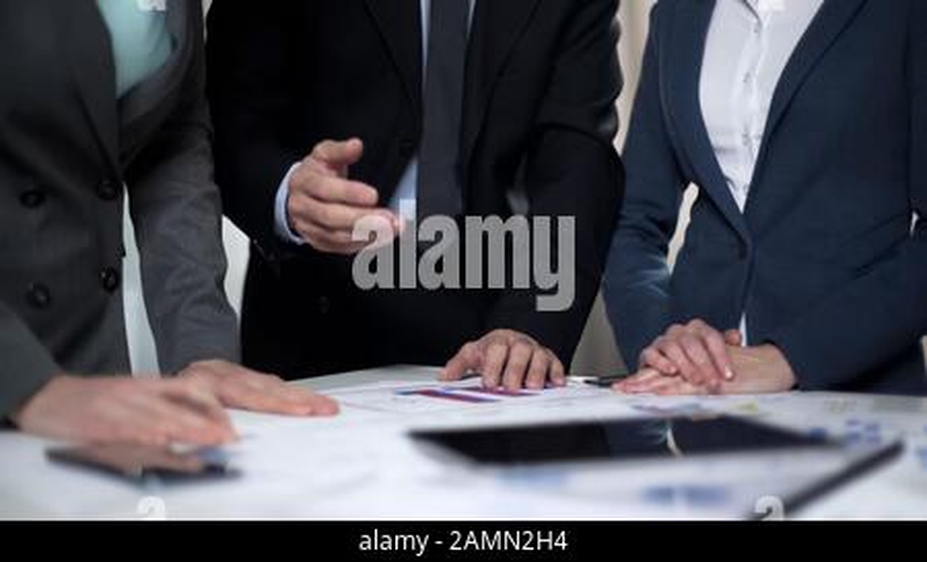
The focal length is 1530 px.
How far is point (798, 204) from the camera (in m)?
1.198
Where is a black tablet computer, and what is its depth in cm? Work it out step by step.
Pixel: (672, 453)
Edge pixels: (413, 437), (890, 458)
Size in the image = √((890 − 413)² + (458 − 437)²) = 477 px
True size ≈ 24.5 cm
Depth = focal length × true size / size in the image = 1530 × 24.5 / 477 = 78.6 cm
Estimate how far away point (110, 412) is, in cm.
79.9
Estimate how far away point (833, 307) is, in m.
1.144
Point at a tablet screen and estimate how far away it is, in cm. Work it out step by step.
Pixel: (619, 439)
Edge pixels: (413, 435), (833, 443)
Size in the image = √((833 − 413)² + (443 − 435)²) = 420 px
True size ≈ 22.4 cm
Depth = focal length × true size / size in the image = 1530 × 22.4 / 420 = 81.6 cm
